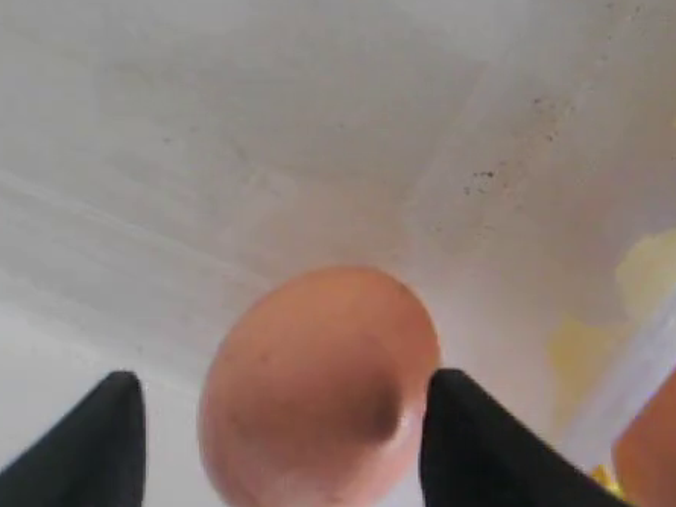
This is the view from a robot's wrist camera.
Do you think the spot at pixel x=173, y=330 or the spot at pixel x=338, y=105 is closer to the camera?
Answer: the spot at pixel x=338, y=105
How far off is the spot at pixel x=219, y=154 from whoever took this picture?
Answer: 15.5 centimetres
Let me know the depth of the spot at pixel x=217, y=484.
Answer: 13.7 centimetres
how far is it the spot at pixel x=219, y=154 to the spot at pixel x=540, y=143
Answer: 6.5 centimetres
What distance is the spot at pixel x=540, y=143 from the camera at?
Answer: 15.3 centimetres
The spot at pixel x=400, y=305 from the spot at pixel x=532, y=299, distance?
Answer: 4.1 centimetres
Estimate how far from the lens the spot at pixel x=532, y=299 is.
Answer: 16.8 centimetres
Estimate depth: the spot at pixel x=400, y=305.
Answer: 14.0 centimetres
